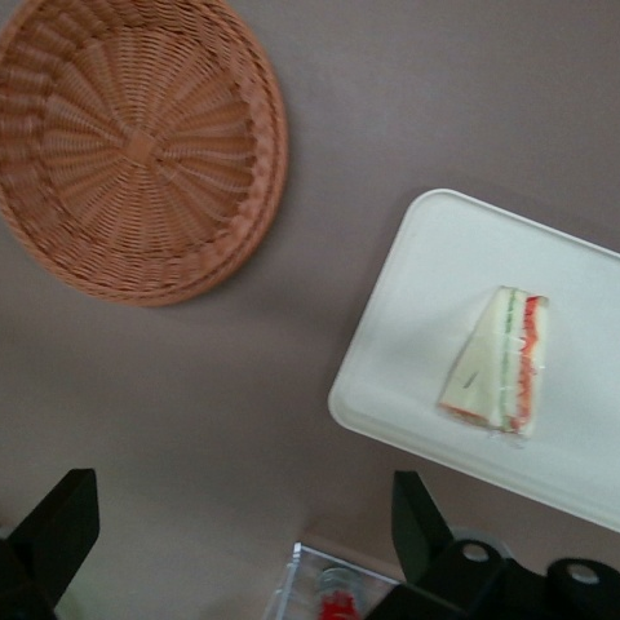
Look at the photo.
how far r the fingers from the reddish-brown wicker basket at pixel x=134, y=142
Give it in millimeters.
418 mm.
how far r the fingers from the sandwich
Give it in millimeters.
343 mm.
